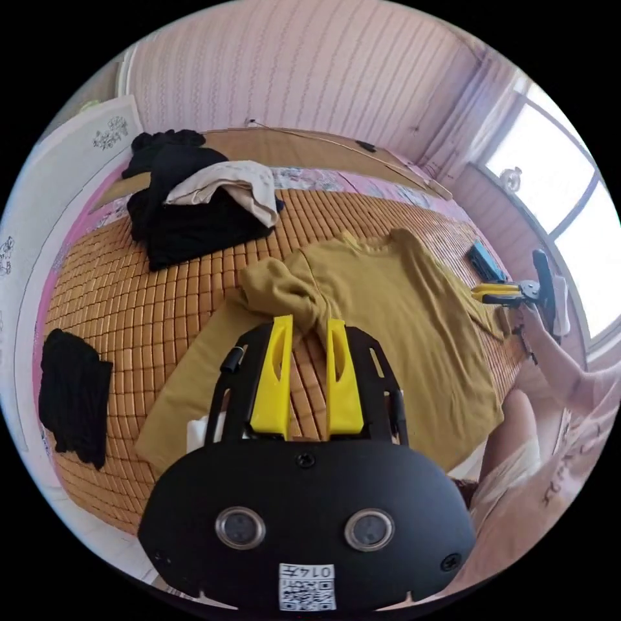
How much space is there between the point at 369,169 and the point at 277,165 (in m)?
0.51

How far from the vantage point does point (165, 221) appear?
28.5cm

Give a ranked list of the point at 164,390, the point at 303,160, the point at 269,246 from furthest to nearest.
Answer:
the point at 303,160
the point at 269,246
the point at 164,390

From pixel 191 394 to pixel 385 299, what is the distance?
1.325ft

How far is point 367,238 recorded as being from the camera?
0.46m

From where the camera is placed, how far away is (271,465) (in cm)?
4.4

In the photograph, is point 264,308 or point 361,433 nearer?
point 361,433

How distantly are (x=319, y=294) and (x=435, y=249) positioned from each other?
0.54 m

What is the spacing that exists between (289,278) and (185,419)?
0.28 meters

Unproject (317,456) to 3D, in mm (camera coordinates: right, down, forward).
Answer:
(1, 43, 47)

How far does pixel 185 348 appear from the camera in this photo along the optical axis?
0.827ft

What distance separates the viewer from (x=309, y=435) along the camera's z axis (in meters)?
0.24

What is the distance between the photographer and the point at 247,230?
0.35 m

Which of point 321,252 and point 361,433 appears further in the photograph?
point 321,252

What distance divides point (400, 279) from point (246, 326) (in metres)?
0.37

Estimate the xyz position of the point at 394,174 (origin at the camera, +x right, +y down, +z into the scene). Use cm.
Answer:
(48.3, -85.6, 83.4)

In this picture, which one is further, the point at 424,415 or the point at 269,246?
the point at 269,246

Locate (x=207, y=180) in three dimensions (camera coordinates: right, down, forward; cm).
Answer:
(-22.9, -29.3, 28.5)

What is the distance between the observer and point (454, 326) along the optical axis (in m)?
0.39

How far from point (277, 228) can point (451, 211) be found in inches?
46.59

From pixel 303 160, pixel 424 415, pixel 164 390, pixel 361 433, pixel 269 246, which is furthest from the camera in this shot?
pixel 303 160

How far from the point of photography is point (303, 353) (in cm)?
29.3

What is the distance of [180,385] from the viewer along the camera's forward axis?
227mm
